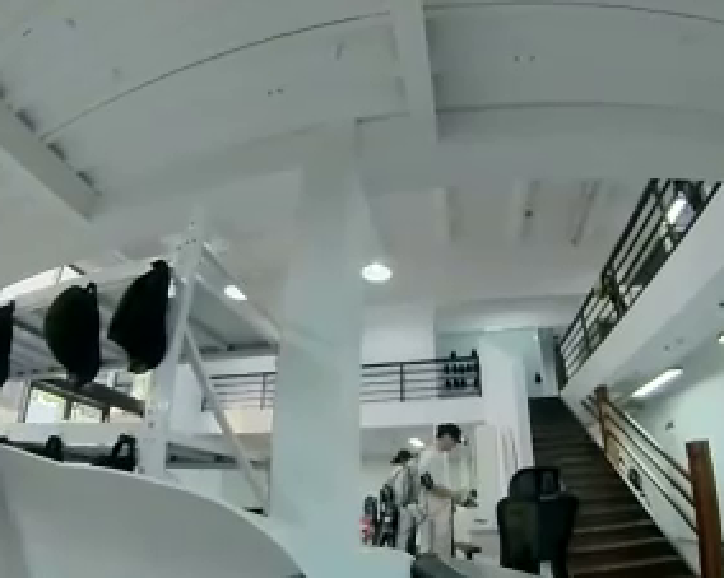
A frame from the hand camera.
Report the depth value at the spot at pixel (121,75). (Unit: m)
1.53
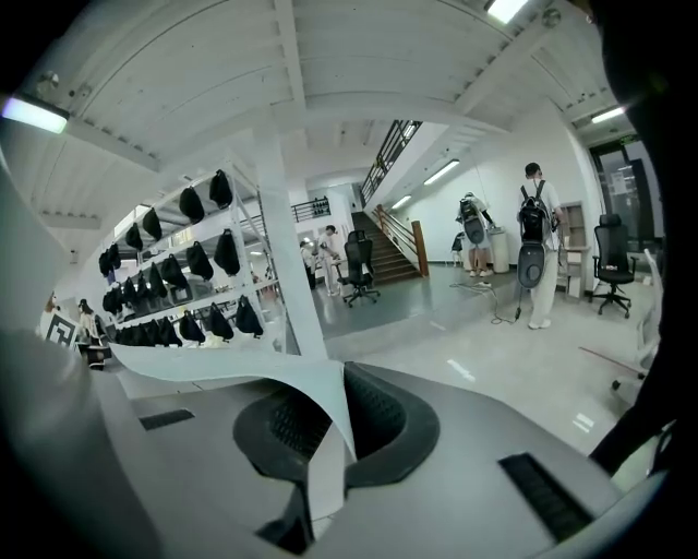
Report the depth value at the spot at pixel (274,215). (Unit: m)
1.31
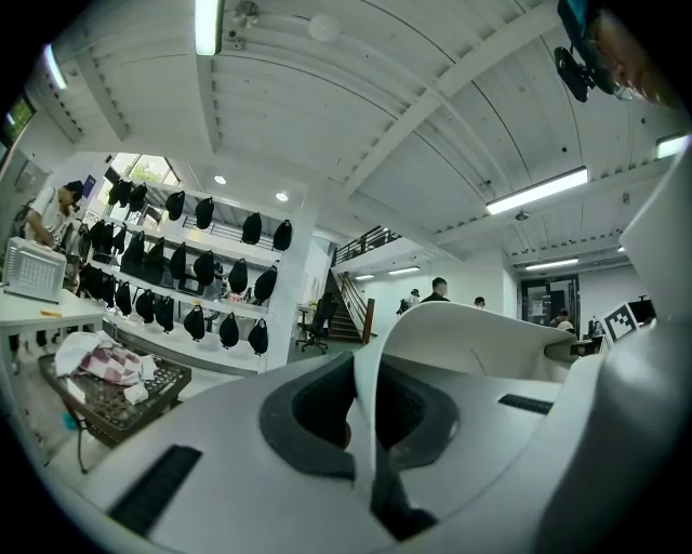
Report the depth value at the spot at pixel (210,258). (Unit: m)
0.99
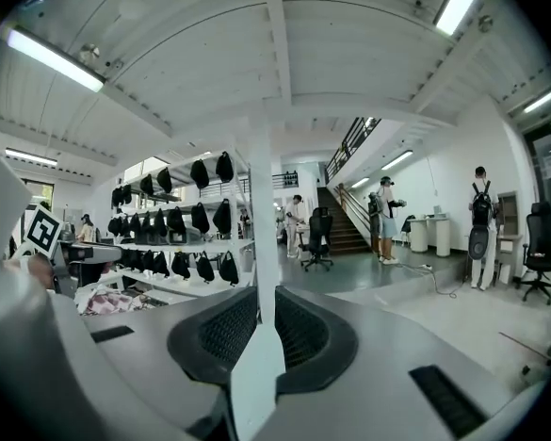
Report the depth value at the spot at pixel (181,230). (Unit: m)
1.14
